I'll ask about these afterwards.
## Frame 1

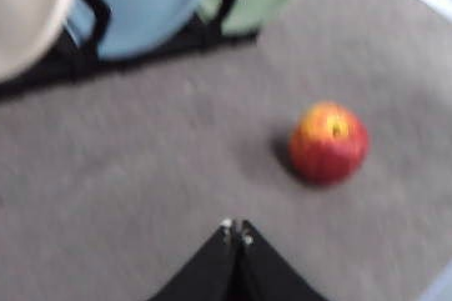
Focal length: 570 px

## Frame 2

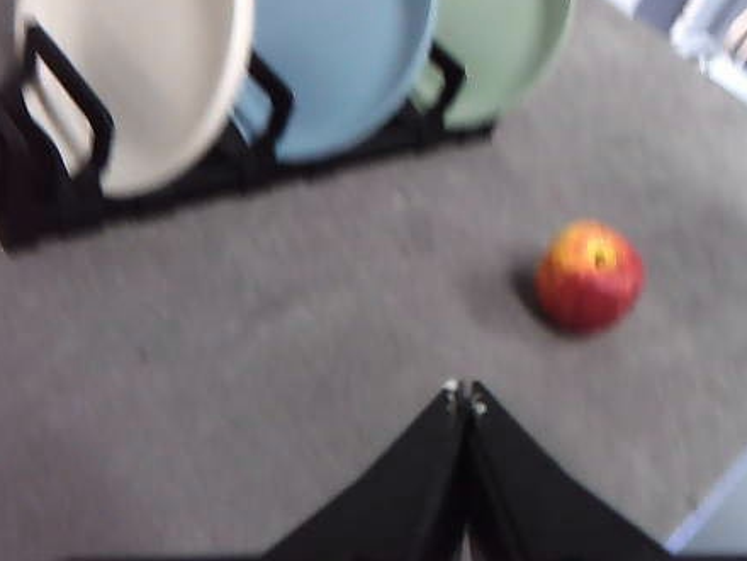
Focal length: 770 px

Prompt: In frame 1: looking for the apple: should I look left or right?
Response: right

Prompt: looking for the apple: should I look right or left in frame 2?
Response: right

